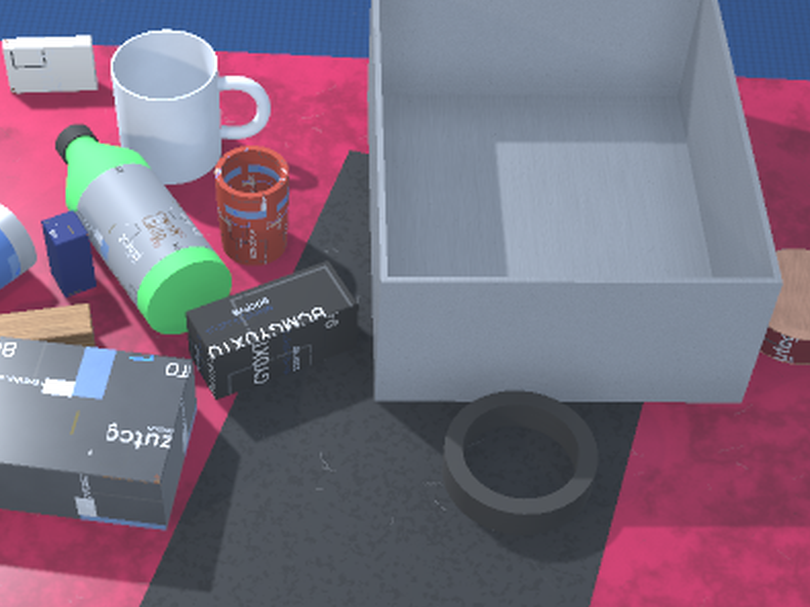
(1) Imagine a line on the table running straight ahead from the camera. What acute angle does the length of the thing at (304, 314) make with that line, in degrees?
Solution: 59
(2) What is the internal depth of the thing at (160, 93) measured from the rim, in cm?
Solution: 8.1
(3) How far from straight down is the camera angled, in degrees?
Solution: 42
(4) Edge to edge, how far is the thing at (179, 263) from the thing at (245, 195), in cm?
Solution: 2.1
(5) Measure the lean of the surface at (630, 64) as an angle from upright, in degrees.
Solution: 0
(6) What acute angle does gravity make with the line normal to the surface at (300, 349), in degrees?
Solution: 90
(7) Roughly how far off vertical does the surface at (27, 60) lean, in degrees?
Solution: 0
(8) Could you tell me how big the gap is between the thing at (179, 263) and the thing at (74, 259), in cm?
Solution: 0.5
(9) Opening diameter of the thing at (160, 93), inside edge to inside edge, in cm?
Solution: 7.5
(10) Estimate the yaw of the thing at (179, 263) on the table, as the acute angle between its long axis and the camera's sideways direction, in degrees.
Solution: 57
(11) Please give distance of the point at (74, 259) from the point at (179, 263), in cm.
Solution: 8.9
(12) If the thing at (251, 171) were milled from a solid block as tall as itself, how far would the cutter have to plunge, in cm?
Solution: 6.9
